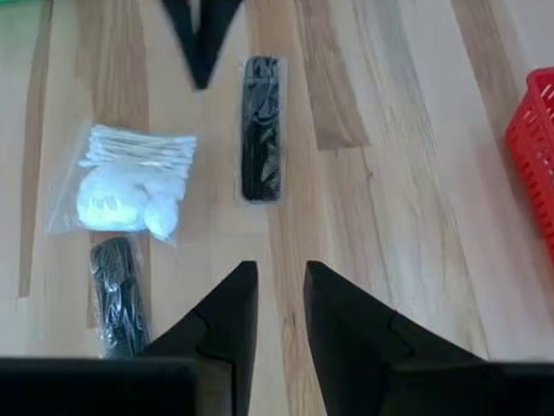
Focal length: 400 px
the packet @ column 126, row 182 depth from viewpoint: 10.7 inches.
real distance the surface at column 0, row 240 to the packet @ column 126, row 182: 4.5 inches.
more distant: the surface at column 462, row 19 or the surface at column 0, row 240: The surface at column 462, row 19.
camera-nearest of the surface at column 545, row 179 and the surface at column 438, row 33: The surface at column 545, row 179.
the surface at column 66, row 309-the surface at column 549, row 38 closer to camera: The surface at column 66, row 309.
